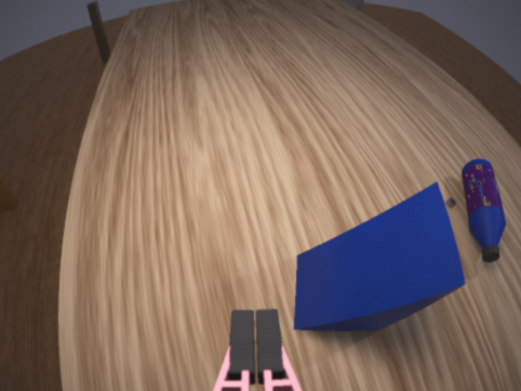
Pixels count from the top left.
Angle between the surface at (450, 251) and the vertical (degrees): 33
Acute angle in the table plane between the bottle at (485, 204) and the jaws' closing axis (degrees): 67
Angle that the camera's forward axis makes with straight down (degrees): 37
